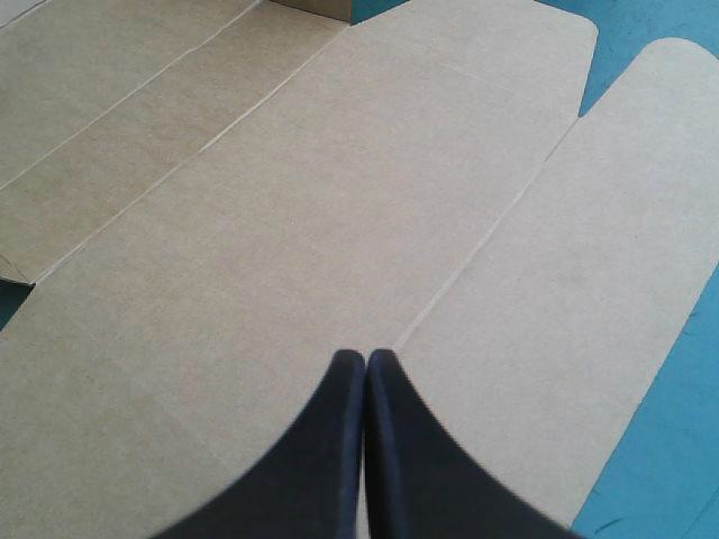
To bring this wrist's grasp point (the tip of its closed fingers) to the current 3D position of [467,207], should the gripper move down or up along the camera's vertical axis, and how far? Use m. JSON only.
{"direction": "up", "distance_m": 0.053}

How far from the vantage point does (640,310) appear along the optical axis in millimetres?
268

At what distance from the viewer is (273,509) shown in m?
0.064

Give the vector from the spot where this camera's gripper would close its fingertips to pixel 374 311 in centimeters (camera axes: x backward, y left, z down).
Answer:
(-16.1, -0.7, 0.3)

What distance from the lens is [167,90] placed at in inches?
15.87

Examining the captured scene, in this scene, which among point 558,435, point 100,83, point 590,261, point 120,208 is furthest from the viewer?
point 100,83

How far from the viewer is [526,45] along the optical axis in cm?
38.9

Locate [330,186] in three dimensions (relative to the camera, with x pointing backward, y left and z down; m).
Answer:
(-0.334, 0.016, -0.034)

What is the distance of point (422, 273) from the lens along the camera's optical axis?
0.293m

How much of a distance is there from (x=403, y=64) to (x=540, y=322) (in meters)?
0.213

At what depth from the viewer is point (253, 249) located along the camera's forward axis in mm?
313

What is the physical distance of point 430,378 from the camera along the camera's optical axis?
0.260 metres

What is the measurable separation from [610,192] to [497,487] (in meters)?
0.275

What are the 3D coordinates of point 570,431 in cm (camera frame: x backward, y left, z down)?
(-24.1, -9.1, 8.1)

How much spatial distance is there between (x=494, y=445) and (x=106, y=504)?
17.0cm

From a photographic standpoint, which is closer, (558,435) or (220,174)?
(558,435)

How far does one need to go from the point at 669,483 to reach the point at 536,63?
0.266 meters

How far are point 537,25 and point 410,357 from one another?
27.1 centimetres

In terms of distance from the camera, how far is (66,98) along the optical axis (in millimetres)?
410

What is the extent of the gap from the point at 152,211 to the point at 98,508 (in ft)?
0.540

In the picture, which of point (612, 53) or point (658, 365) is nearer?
point (658, 365)

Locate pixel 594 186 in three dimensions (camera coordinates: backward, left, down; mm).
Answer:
(-314, -133, -32)

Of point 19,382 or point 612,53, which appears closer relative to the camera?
point 19,382

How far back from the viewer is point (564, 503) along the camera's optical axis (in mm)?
225

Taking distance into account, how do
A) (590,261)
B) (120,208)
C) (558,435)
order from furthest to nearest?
(120,208), (590,261), (558,435)

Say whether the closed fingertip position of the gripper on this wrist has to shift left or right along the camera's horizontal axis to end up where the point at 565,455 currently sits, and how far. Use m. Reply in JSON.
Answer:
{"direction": "right", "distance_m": 0.086}

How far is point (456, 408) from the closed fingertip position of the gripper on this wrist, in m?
0.142
